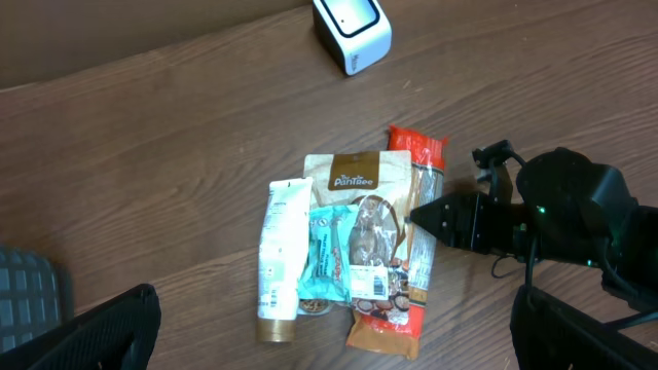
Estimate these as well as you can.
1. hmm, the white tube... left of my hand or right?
Left
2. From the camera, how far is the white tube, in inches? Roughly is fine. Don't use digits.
Eighteen inches
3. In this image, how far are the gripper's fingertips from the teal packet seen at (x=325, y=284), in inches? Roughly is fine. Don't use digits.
Thirteen inches
